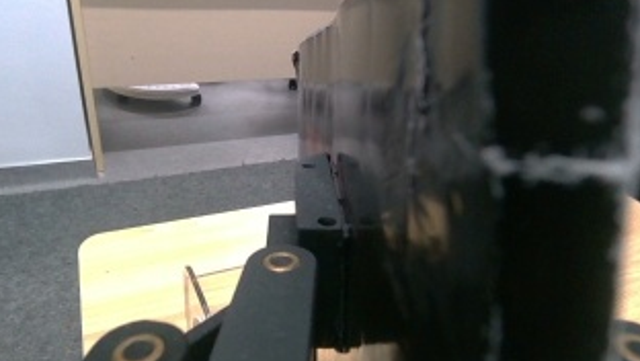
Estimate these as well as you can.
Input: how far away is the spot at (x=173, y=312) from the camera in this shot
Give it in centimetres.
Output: Roughly 41.7 cm.
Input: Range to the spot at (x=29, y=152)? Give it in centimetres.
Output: The spot at (x=29, y=152) sits about 138.0 cm away.
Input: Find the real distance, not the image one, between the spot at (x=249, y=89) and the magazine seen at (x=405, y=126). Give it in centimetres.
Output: That's roughly 228.5 cm.
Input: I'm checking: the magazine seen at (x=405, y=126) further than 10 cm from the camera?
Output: No.
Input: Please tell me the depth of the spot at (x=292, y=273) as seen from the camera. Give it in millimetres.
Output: Roughly 72 mm.
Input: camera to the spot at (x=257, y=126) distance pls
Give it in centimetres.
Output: That's 195.4 cm.
